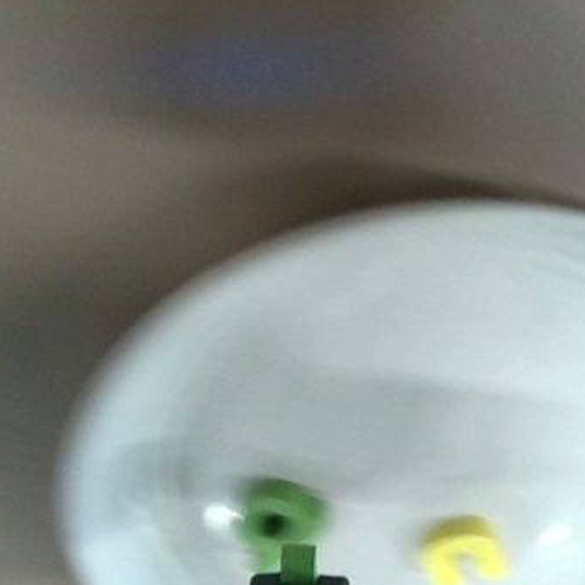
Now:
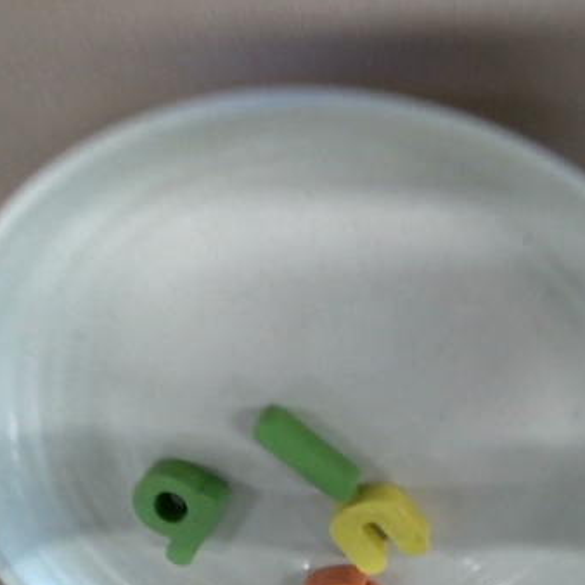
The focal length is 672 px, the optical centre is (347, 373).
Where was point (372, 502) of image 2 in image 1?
[468, 536]
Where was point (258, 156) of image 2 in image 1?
[487, 241]
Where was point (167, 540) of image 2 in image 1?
[246, 551]
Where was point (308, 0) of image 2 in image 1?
[568, 105]
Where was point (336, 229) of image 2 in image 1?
[520, 308]
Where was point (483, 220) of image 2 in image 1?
out of view
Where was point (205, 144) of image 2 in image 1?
[452, 227]
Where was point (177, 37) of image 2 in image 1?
[430, 106]
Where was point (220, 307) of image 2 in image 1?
[382, 356]
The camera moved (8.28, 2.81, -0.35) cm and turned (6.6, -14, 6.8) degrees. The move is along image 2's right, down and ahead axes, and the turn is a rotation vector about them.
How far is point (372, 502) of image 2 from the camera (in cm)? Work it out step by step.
In image 1: (468, 536)
Lens distortion: small
With the camera's turn undone = (468, 536) rotated by (-6.6, 14, -6.8) degrees = (684, 611)
Shift in x = 684 − 372 = 312 px
Pixels from centre = 684 − 347 = 337 px
Depth = (focal length × move right − pixels from centre × move ahead) ÷ shift = (672 × 8.28 − 337 × (-0.35)) ÷ 312 = (5564.16 − (-117.95)) ÷ 312 = 5682.11 ÷ 312 = 18.2 cm
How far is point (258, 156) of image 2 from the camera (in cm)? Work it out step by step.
In image 1: (487, 241)
Lens distortion: small
With the camera's turn undone = (487, 241) rotated by (-6.6, 14, -6.8) degrees = (653, 286)
Shift in x = 653 − 258 = 395 px
Pixels from centre = 653 − 347 = 306 px
Depth = (focal length × move right − pixels from centre × move ahead) ÷ shift = (672 × 8.28 − 306 × (-0.35)) ÷ 395 = (5564.16 − (-107.1)) ÷ 395 = 5671.26 ÷ 395 = 14.4 cm
